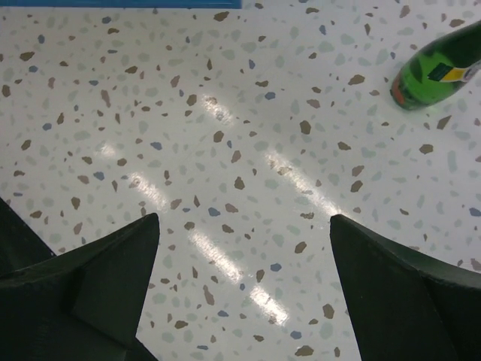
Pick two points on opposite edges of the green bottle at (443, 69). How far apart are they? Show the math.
True span ≈ 6.1 cm
Edges: (427, 45), (457, 90)
Apparent span = √((457 - 427)² + (90 - 45)²) = 54 px
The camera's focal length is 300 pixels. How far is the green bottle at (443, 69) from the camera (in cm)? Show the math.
Distance from the camera = focal length · true span / apparent span = 300 · 6.1 / 54 = 33.9 cm
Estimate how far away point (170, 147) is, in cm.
45.2
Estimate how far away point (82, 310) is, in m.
0.08
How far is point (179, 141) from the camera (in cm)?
45.2
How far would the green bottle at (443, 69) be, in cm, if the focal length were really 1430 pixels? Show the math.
Distance from the camera = focal length · true span / apparent span = 1430 · 6.1 / 54 = 161.5 cm
